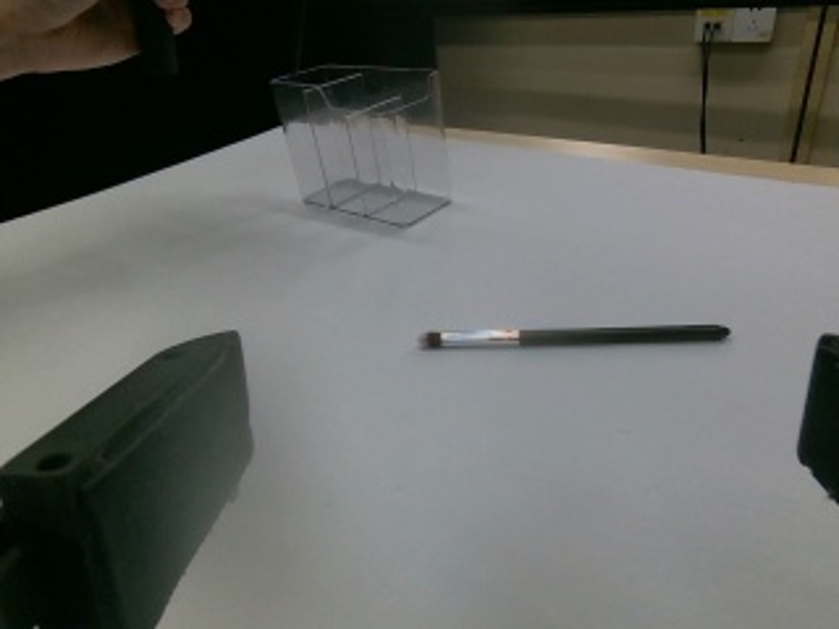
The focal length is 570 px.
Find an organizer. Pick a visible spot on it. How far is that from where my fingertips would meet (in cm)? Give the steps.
Where the fingertips would meet: pixel (516, 347), depth ≈ 11.2 cm
Organizer: pixel (363, 145), depth ≈ 40.4 cm
Ahead = object depth − fingertip depth = 40.4 − 11.2 = 29.2 cm
Right of the fingertips ≈ -8.5 cm
Down from the fingertips ≈ -12.6 cm
Straight-line distance = √(ahead² + right² + down²) = √(29.2² + (-8.5)² + (-12.6)²) = 32.9 cm
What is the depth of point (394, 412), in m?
0.258
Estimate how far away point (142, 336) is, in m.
0.334
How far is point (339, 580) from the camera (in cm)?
19.1
